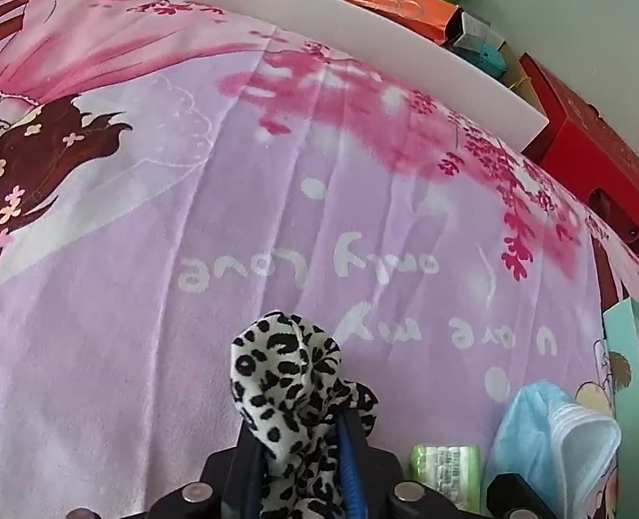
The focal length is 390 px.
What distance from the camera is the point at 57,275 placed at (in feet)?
0.400

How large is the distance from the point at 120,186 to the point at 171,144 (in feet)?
0.120

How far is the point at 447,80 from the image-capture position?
12.95 inches

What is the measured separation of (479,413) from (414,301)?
61 mm

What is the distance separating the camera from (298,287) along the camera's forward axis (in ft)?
0.520

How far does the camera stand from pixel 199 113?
19.7cm

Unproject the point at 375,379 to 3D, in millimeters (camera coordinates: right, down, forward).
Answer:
(23, 47, 148)

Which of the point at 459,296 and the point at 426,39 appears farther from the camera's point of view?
the point at 426,39

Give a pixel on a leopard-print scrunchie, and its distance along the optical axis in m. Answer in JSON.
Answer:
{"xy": [293, 386], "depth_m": 0.101}

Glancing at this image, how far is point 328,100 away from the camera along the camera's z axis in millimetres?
245

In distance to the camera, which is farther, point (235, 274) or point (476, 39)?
point (476, 39)

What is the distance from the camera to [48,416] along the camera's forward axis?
3.72 inches

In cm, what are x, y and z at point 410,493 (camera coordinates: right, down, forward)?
(2.1, 4.9, 7.0)

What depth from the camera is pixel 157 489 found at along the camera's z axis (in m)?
0.097

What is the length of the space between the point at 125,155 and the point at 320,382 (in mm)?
139

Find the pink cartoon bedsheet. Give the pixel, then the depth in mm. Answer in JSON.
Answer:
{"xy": [111, 299], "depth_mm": 126}

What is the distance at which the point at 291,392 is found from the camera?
99 mm

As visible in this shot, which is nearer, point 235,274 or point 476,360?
point 235,274

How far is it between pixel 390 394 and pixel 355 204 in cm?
9.8
